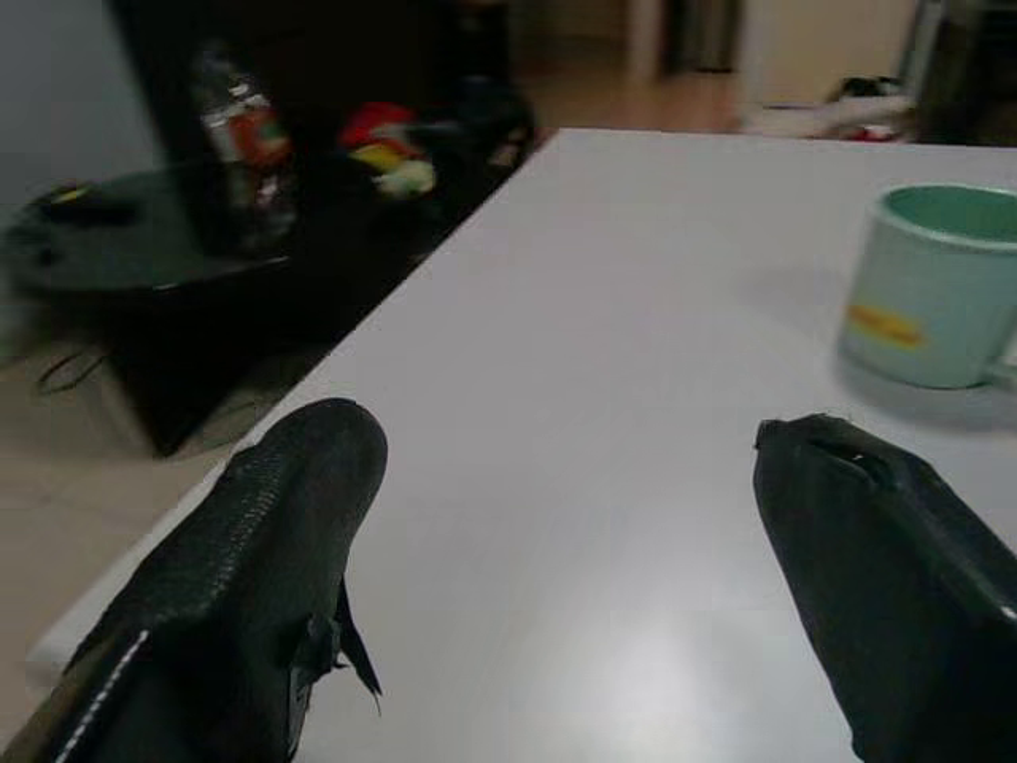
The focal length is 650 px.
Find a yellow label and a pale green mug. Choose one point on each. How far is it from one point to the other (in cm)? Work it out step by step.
Yellow label: pixel (874, 321), depth ≈ 32.4 cm
Pale green mug: pixel (930, 318), depth ≈ 30.4 cm
Offset across the image ≈ 1.5 cm
Depth offset = 32.4 − 30.4 = 2.0 cm
Total distance = √(offset across the image² + depth offset²) = √(1.5² + 2.0²) = 2.5 cm
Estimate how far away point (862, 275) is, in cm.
32.8
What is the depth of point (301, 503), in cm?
7.2
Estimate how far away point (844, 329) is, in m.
0.35
